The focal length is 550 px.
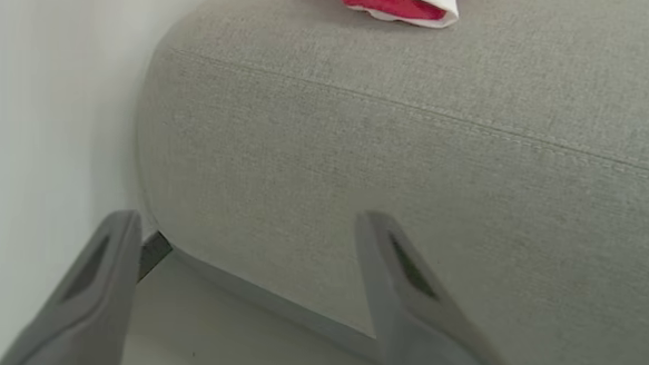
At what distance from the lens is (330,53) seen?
414mm

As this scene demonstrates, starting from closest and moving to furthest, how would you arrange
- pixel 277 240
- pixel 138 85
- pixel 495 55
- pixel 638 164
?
pixel 638 164, pixel 495 55, pixel 277 240, pixel 138 85

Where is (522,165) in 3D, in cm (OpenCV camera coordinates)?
(12.3, -1.1, 35.7)

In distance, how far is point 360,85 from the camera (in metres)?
0.395

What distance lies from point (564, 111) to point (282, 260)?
0.818ft

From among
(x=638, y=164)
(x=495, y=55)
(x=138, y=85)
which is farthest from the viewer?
(x=138, y=85)

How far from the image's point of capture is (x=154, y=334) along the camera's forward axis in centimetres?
58.5

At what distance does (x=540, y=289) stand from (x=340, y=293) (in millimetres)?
158

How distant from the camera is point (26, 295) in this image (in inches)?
19.99

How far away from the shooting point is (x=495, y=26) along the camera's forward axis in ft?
1.347

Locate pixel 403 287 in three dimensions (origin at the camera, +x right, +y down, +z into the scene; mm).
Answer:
(12, 16, 89)

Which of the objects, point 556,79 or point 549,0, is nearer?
point 556,79

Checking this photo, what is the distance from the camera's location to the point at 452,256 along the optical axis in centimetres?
39.3

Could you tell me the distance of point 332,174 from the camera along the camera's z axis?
41.2cm

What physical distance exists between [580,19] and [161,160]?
0.362 meters

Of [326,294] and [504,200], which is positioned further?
[326,294]

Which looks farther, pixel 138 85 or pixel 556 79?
pixel 138 85

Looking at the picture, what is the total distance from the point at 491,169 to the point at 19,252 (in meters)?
0.412

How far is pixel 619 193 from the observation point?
1.111 ft

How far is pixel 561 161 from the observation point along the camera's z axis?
0.349 m

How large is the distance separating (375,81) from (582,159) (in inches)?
5.49

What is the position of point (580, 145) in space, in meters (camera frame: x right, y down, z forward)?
(0.153, -0.023, 0.347)

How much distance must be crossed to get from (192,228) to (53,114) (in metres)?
0.167
